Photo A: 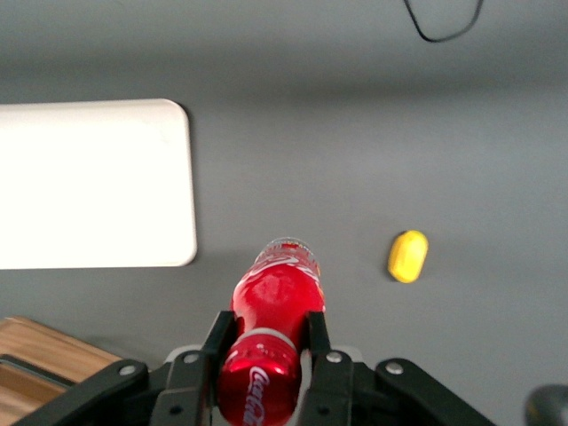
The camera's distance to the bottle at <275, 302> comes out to 15.4 cm.
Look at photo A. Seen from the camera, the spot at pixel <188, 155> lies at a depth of 55.1 cm.
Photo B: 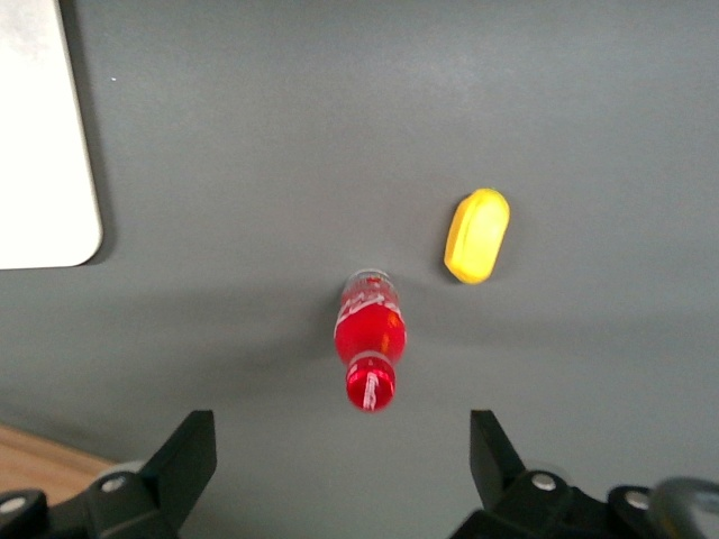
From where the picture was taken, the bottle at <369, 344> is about 26.8 cm away.
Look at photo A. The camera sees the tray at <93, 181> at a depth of 55.8 cm.
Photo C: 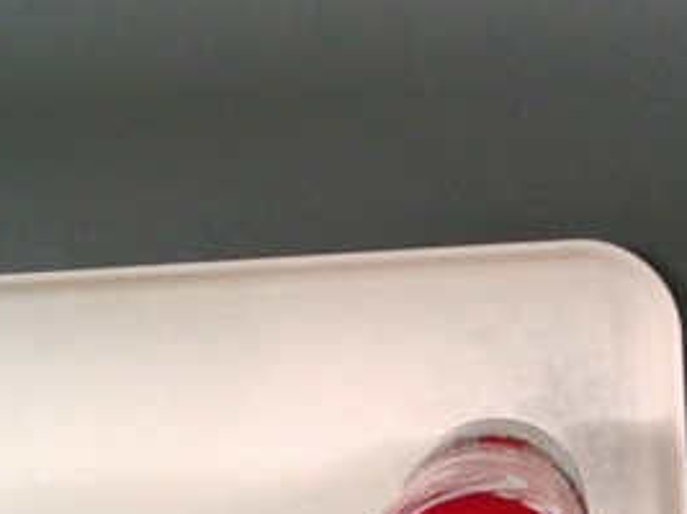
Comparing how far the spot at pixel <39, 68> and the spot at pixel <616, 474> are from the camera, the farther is the spot at pixel <39, 68>.
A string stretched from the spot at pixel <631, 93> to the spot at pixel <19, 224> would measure 22.7 cm.
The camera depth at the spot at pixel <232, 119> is 37.3 cm.
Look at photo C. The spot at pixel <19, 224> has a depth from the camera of 38.6 cm.
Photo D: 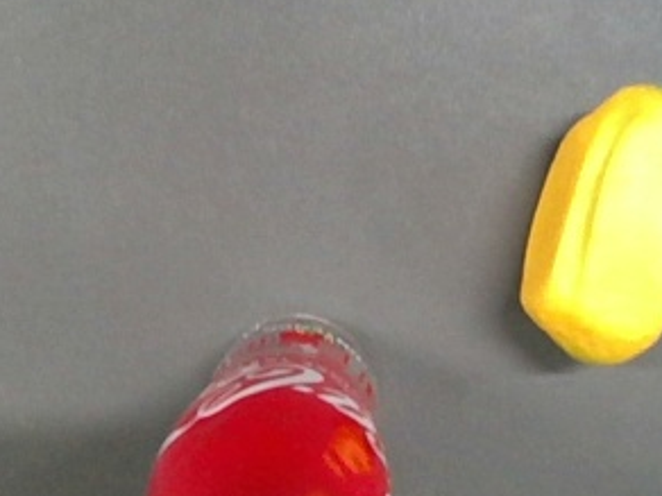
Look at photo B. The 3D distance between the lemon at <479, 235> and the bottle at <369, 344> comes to 15.5 cm.
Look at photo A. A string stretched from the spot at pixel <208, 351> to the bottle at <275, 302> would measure 4.4 cm.
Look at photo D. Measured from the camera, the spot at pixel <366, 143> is 28.7 cm away.
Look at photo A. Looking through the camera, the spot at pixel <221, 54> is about 53.1 cm away.
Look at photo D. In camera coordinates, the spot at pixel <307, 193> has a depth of 28.7 cm.
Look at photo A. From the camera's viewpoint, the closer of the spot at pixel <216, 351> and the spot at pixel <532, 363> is the spot at pixel <216, 351>.
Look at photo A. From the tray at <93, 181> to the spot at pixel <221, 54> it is 29.2 cm.
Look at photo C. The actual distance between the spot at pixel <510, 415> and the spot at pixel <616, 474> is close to 4.3 cm.
